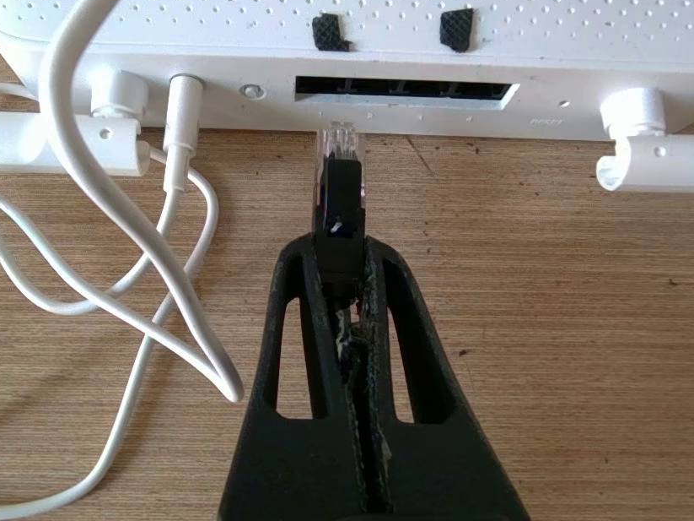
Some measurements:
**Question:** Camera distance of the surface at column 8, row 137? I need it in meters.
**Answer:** about 0.127m

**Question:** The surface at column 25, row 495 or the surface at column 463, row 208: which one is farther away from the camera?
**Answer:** the surface at column 463, row 208

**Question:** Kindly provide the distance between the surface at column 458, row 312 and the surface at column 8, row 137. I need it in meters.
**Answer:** about 0.124m

